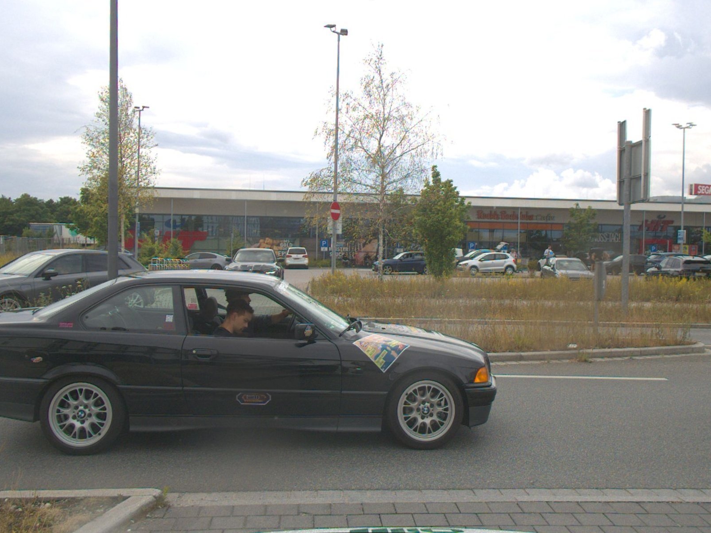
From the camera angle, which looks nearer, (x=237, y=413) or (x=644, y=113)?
(x=237, y=413)

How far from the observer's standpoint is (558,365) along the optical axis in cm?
963

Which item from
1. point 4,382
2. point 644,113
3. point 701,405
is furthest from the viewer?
point 644,113

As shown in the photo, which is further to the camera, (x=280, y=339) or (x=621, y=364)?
(x=621, y=364)

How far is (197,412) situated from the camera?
18.4 ft

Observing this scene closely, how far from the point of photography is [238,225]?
6842 centimetres

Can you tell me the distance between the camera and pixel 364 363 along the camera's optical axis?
5.65 metres

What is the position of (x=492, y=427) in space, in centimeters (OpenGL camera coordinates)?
(123, -139, -643)

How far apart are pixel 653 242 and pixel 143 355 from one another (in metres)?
76.0

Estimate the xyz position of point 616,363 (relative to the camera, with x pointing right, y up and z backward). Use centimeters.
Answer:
(369, -130, -1011)

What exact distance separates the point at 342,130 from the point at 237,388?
20.4 metres

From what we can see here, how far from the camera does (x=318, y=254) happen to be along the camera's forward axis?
6953 centimetres

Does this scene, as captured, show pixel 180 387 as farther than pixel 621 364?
No

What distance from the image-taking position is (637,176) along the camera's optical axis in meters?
17.3

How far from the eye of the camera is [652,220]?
74.1m

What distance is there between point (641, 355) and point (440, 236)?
18.9 meters

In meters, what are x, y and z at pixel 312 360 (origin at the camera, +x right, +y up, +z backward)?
(-0.34, -0.71, -5.69)

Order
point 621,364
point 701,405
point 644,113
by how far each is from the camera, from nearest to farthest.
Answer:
point 701,405, point 621,364, point 644,113

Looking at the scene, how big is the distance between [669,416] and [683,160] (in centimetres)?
4971

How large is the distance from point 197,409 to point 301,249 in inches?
2067

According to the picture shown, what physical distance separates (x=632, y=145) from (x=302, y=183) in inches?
430

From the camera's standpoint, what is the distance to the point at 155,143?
24.7 m

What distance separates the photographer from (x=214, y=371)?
556cm
